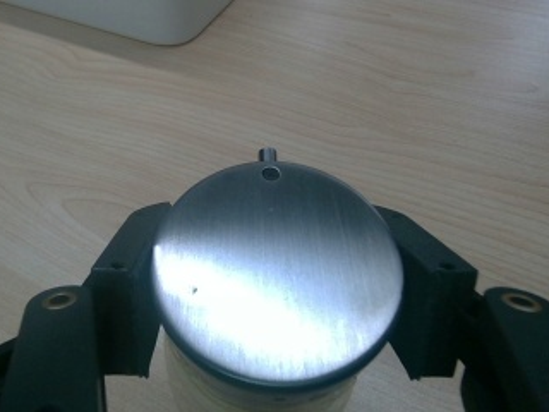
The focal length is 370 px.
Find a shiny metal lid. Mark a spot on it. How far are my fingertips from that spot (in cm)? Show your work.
Where the fingertips would meet: pixel (260, 227), depth ≈ 11.2 cm
Shiny metal lid: pixel (278, 272), depth ≈ 6.2 cm
Forward = object depth − fingertip depth = 6.2 − 11.2 = -5.0 cm
Right of the fingertips ≈ -0.1 cm
Down from the fingertips ≈ 0.4 cm
Straight-line distance = √(forward² + right² + down²) = √((-5.0)² + (-0.1)² + 0.4²) = 5.0 cm
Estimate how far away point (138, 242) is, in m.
0.08
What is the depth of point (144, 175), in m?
0.23
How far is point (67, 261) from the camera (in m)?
0.19
